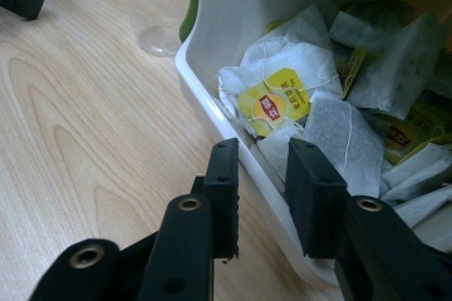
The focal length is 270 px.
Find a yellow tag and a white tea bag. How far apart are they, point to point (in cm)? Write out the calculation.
Yellow tag: pixel (275, 100), depth ~ 14.5 cm
White tea bag: pixel (338, 129), depth ~ 13.5 cm
Difference across the image ~ 3.4 cm
Depth difference = 14.5 - 13.5 = 1.0 cm
Distance = sqrt(difference across the image**2 + depth difference**2) = sqrt(3.4**2 + 1.0**2) = 3.5 cm
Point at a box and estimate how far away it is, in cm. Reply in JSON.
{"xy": [232, 21], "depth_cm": 14.5}
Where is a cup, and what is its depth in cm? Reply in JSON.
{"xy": [155, 15], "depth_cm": 24.7}
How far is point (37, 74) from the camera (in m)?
0.212
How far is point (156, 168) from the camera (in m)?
0.173
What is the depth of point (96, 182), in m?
0.165
